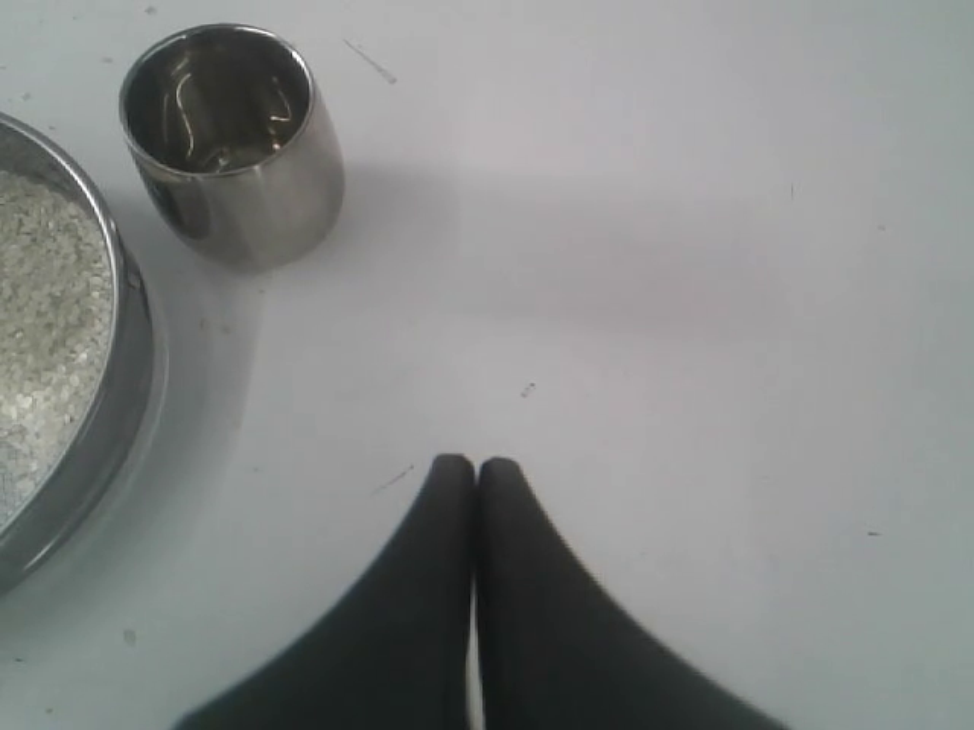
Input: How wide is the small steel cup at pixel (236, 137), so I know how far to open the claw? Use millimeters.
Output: About 75 mm
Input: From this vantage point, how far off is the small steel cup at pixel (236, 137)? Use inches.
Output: About 13.7 in
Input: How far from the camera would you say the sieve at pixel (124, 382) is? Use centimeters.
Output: About 29.2 cm
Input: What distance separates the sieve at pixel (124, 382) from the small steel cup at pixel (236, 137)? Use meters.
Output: About 0.125 m
